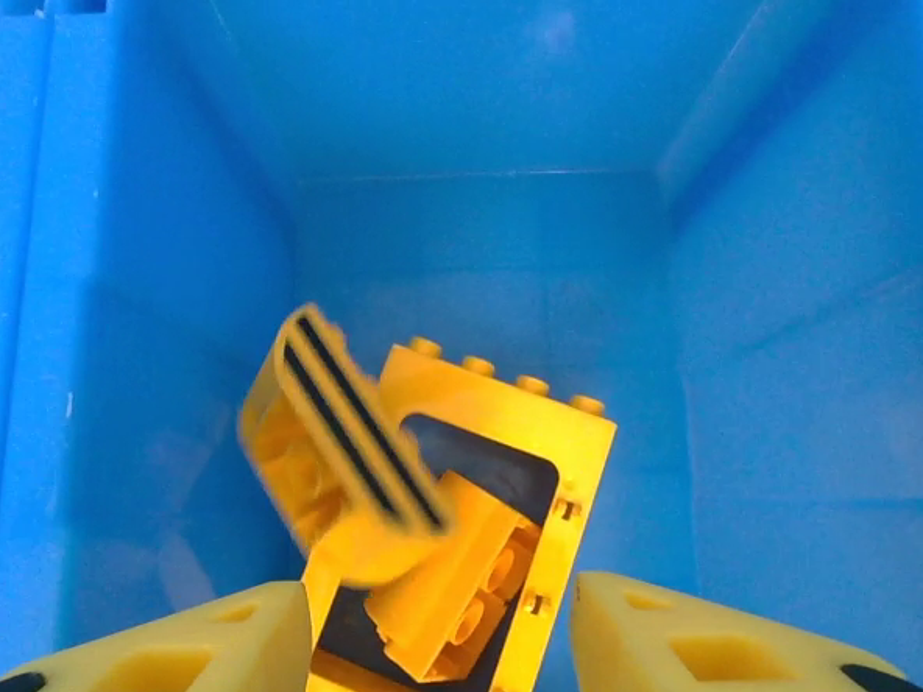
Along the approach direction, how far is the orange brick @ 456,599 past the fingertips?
Roughly 42 mm
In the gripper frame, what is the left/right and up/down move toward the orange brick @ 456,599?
Right: 5 mm, down: 42 mm
